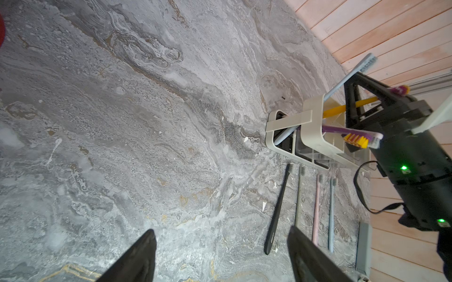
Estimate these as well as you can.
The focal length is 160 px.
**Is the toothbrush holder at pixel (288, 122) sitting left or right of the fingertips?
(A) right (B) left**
(A)

